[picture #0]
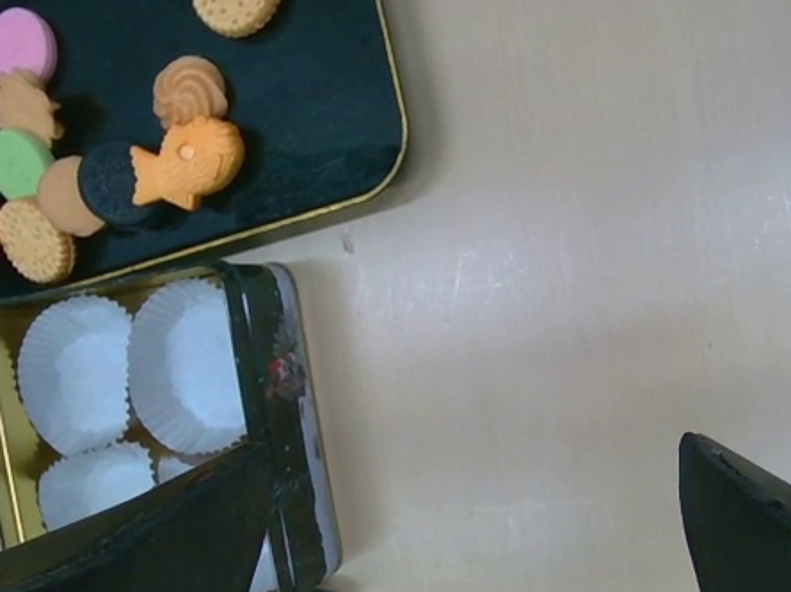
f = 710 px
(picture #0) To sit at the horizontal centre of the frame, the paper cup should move right.
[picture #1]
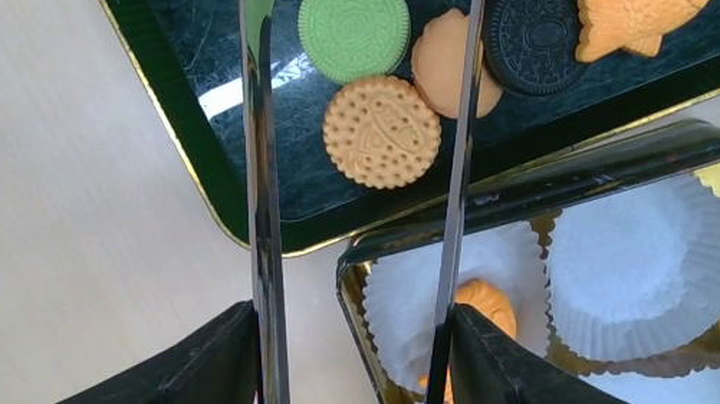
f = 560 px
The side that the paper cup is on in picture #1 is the right.
